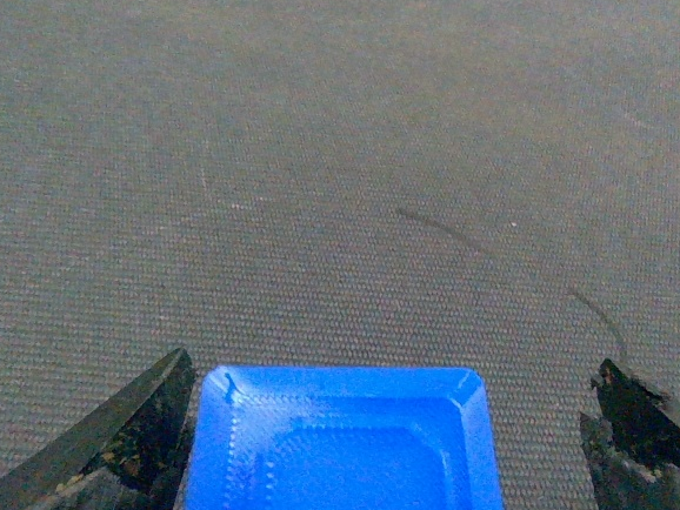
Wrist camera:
Input: 4 inches: is the spot at pixel (x=525, y=192) farther than that from the camera? Return a boolean.
Output: True
Input: When you look at this picture and think about how far things are from the camera, which would you say is nearer, the spot at pixel (x=365, y=41) or the spot at pixel (x=392, y=472)?
Output: The spot at pixel (x=392, y=472).
Input: Please give distance of the spot at pixel (x=525, y=192) from the spot at pixel (x=530, y=418).
Output: 3.7 inches.
Input: Is the spot at pixel (x=530, y=418) or the spot at pixel (x=528, y=268) the nearer one?
Output: The spot at pixel (x=530, y=418).
Input: Distance between the spot at pixel (x=392, y=472) and the spot at pixel (x=365, y=41) please
Output: 9.3 inches.
Input: The spot at pixel (x=462, y=103) is how far from the spot at pixel (x=112, y=108)?
Output: 6.2 inches.
Input: Depth to the spot at pixel (x=112, y=108), please.
Output: 8.3 inches.
